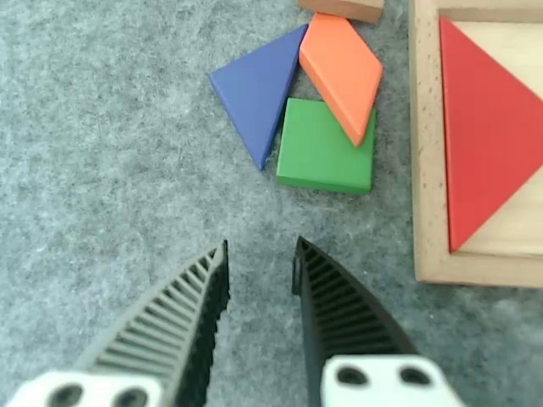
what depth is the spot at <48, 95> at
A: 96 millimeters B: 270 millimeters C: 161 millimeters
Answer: C: 161 millimeters
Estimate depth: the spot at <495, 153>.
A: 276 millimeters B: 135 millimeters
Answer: B: 135 millimeters
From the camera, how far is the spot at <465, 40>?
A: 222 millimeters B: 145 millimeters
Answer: B: 145 millimeters
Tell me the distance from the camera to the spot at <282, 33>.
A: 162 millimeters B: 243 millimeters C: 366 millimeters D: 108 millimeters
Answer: A: 162 millimeters
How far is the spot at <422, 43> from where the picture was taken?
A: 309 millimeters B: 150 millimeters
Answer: B: 150 millimeters
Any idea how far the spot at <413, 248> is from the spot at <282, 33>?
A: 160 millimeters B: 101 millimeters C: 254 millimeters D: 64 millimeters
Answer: B: 101 millimeters
